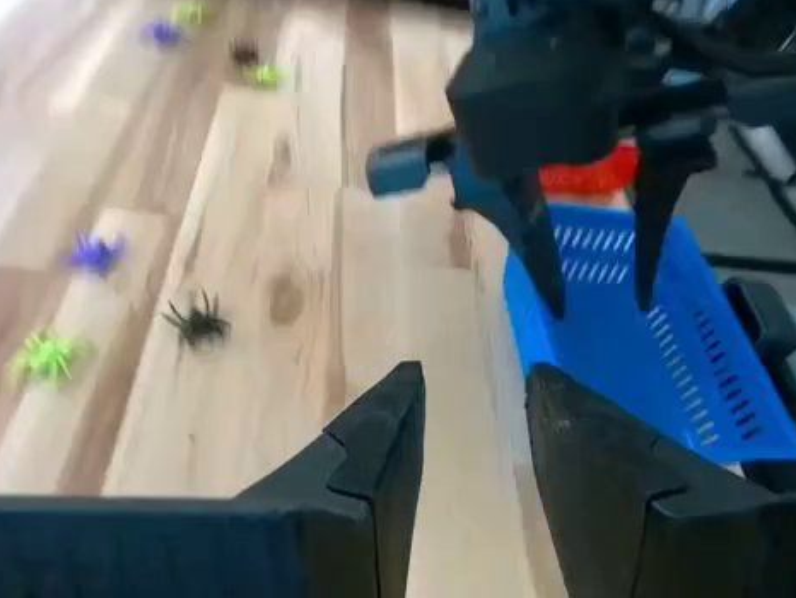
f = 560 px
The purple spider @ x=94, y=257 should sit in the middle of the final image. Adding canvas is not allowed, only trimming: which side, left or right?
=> right
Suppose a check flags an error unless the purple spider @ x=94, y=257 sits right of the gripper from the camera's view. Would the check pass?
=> no
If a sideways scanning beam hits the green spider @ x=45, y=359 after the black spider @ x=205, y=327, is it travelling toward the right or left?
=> left
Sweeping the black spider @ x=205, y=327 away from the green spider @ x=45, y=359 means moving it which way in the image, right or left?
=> right
